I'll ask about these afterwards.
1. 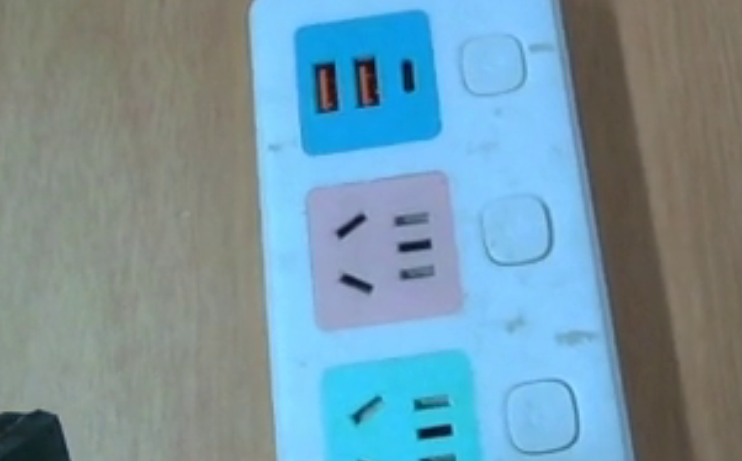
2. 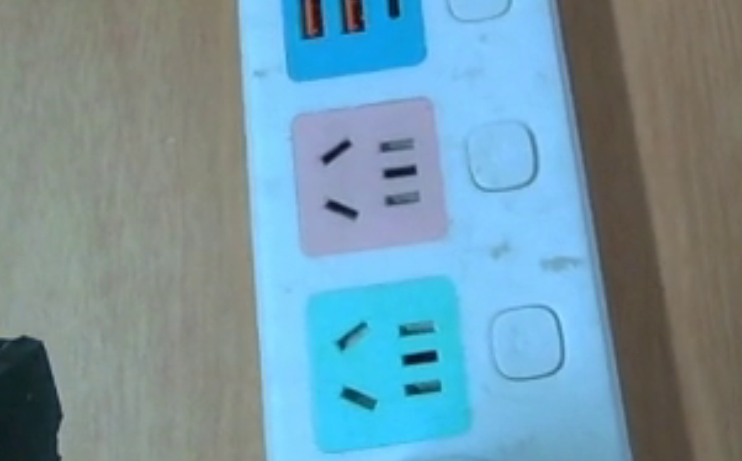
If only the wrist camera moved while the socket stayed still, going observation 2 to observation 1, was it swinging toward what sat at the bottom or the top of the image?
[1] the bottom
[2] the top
[2] the top
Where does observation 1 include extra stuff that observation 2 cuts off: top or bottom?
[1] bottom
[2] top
[2] top
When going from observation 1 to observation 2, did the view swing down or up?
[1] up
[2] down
[2] down
